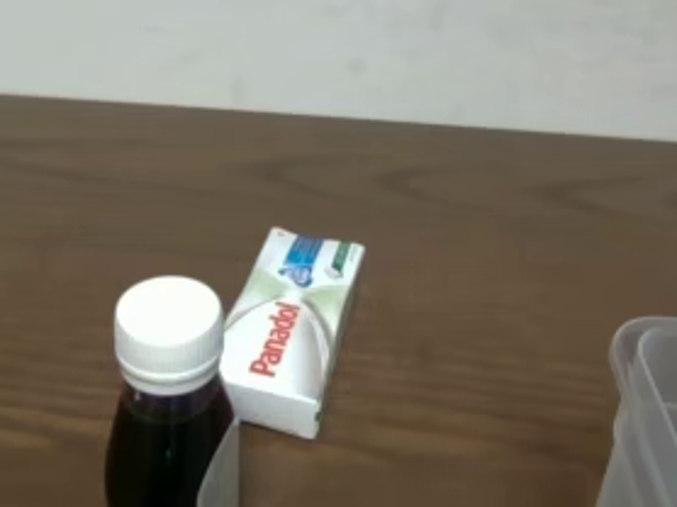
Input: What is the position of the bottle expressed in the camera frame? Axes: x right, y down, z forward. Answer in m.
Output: (-0.047, 0.065, 0.224)
